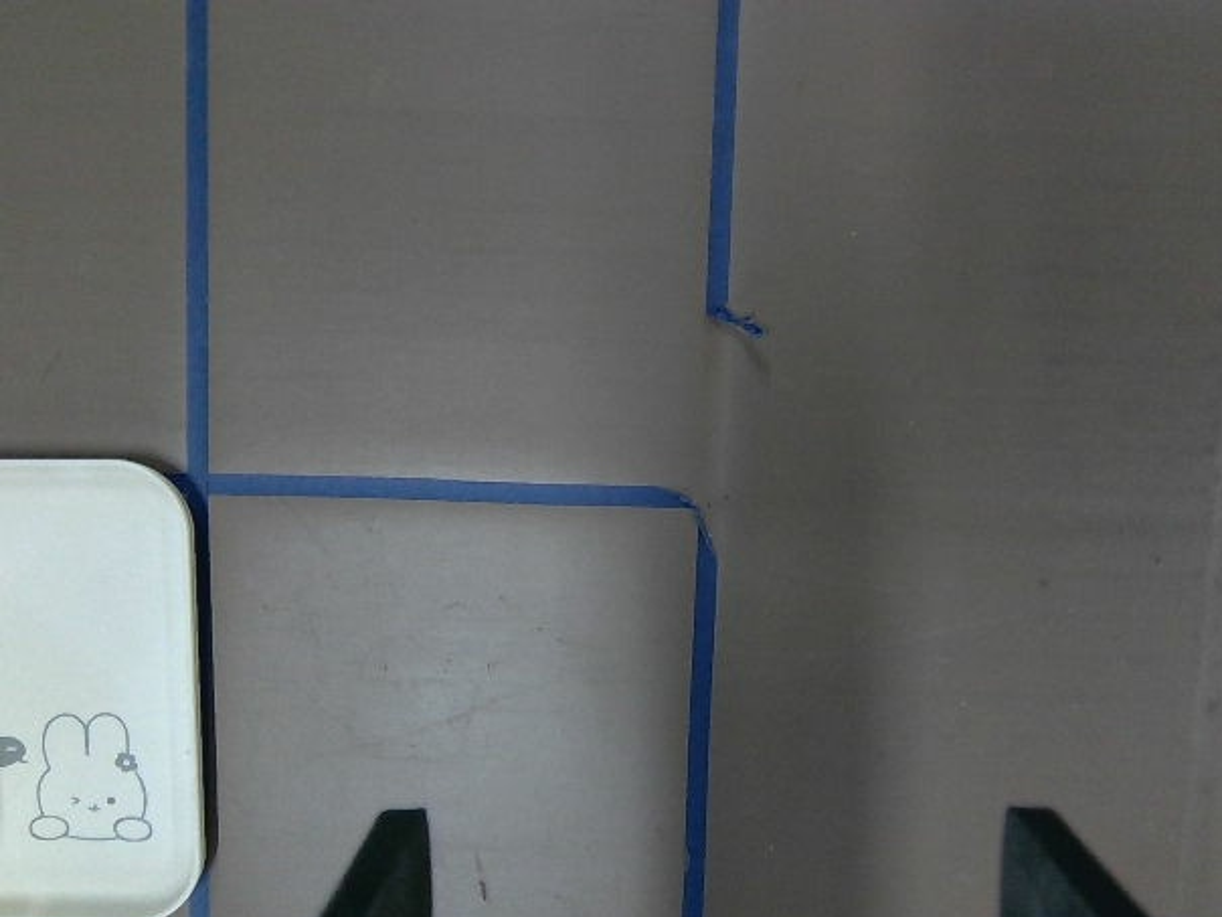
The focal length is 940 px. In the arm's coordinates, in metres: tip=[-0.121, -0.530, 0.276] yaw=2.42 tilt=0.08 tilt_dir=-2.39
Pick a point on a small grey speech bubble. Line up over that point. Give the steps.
Small grey speech bubble: at (11, 749)
Going straight down, the gripper lands at: (679, 592)
Gap right in the picture ≈ -0.322 m
Gap up in the picture ≈ -0.068 m
Picture right, in the arm's axes = (cos(yaw), sin(yaw)) = (cos(2.42), sin(2.42)) = (-0.751, 0.661)
Picture up, in the arm's axes = (-sin(yaw), cos(yaw)) = (-0.661, -0.751)
Move = gap right × picture right + gap up × picture up = -0.322 × (-0.751, 0.661) + (-0.068) × (-0.661, -0.751) = (0.287, -0.162) m
Target = tip + move = (-0.121, -0.530) + (0.287, -0.162) = (0.166, -0.692) m
Distance to move = √(0.287² + (-0.162)²) = 0.330 m
Lined up before the move (within 0.02 m)? 0.330 ≥ 0.02, so no
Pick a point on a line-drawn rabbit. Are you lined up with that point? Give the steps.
Line-drawn rabbit: at (92, 798)
Going straight down, the gripper lands at: (679, 592)
Gap right in the picture ≈ -0.285 m
Gap up in the picture ≈ -0.094 m
Picture right, in the arm's axes = (cos(yaw), sin(yaw)) = (cos(2.42), sin(2.42)) = (-0.751, 0.661)
Picture up, in the arm's axes = (-sin(yaw), cos(yaw)) = (-0.661, -0.751)
Move = gap right × picture right + gap up × picture up = -0.285 × (-0.751, 0.661) + (-0.094) × (-0.661, -0.751) = (0.276, -0.118) m
Target = tip + move = (-0.121, -0.530) + (0.276, -0.118) = (0.155, -0.648) m
Distance to move = √(0.276² + (-0.118)²) = 0.300 m
Lined up (within 0.02 m)? 0.300 ≥ 0.02, so no
